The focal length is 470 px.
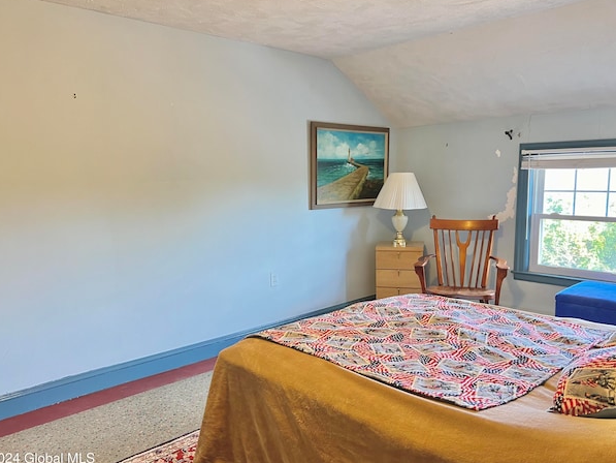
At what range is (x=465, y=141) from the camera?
4.23m

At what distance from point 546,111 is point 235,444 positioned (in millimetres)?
3340

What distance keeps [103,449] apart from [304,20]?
2664mm

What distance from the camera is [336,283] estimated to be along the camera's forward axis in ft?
14.2

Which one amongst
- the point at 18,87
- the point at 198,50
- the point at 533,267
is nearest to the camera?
the point at 18,87

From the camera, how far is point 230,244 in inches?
139

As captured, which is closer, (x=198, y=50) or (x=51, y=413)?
(x=51, y=413)

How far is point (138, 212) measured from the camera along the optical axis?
3.04 metres

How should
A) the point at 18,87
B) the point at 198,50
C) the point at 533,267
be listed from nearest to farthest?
1. the point at 18,87
2. the point at 198,50
3. the point at 533,267

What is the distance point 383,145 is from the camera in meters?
4.59

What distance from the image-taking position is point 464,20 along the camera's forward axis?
2.97m

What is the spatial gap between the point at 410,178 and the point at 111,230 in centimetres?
252

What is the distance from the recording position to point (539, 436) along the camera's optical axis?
1.17m

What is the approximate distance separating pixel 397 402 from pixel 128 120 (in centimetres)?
243

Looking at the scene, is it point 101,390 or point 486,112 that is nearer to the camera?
point 101,390

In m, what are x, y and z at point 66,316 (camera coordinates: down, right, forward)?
(0.51, -1.45, 2.80)

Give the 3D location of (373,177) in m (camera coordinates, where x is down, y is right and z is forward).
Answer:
(-0.52, 0.63, 4.51)

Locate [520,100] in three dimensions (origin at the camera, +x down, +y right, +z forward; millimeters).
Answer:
(-1023, 1665, 3659)

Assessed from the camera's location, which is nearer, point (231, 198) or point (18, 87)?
point (18, 87)

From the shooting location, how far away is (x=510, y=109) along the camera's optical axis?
380 centimetres

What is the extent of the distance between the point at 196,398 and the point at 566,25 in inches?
126

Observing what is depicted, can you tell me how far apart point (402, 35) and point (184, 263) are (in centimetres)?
222

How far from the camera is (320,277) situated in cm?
417
